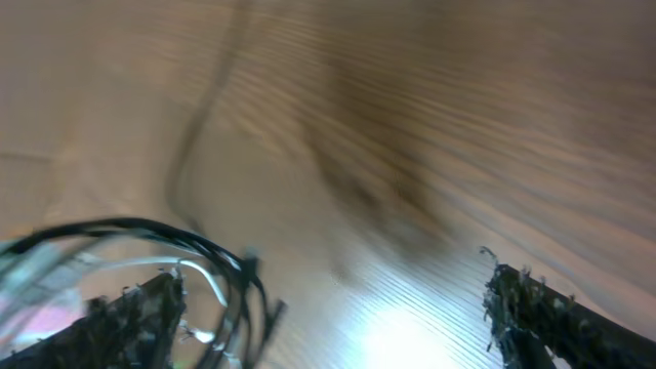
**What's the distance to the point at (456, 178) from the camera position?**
0.240 m

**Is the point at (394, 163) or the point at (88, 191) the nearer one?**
the point at (394, 163)

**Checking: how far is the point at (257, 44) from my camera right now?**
0.387 m

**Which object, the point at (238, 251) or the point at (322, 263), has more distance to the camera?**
the point at (238, 251)

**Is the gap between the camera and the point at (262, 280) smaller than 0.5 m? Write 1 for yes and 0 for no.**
1

